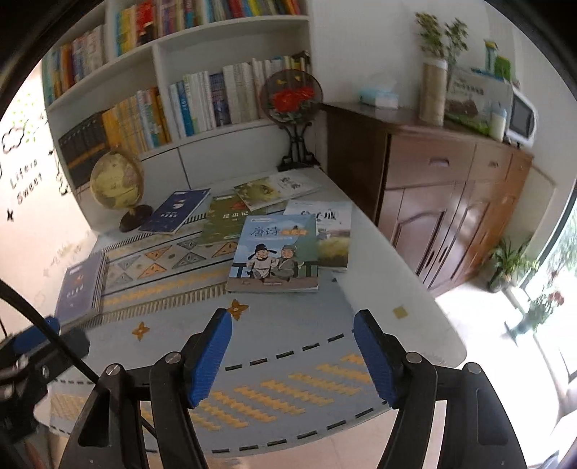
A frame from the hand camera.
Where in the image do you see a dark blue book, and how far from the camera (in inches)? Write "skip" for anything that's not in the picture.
(177, 211), 23.9 inches
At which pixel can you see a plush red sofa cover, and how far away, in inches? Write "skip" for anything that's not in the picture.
skip
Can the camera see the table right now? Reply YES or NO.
YES
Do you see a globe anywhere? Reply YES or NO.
YES
